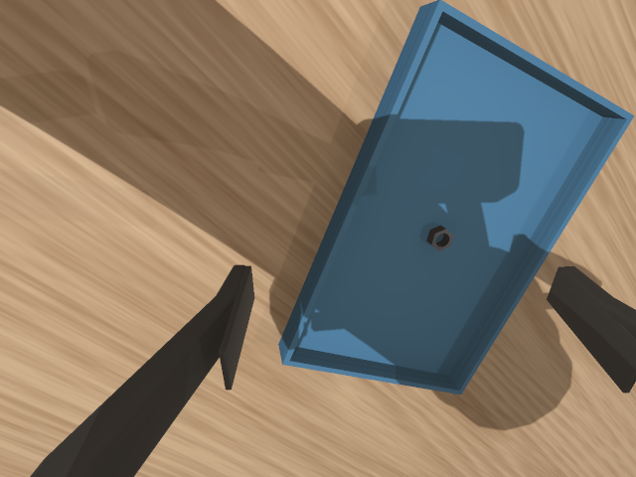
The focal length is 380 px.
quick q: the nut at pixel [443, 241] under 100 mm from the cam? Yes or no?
No.

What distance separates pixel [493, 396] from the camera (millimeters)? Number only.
233

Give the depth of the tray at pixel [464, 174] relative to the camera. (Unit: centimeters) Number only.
16.6

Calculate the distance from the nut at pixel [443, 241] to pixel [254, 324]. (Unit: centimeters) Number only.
9.6

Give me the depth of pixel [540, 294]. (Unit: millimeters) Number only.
209

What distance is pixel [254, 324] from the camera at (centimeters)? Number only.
17.6

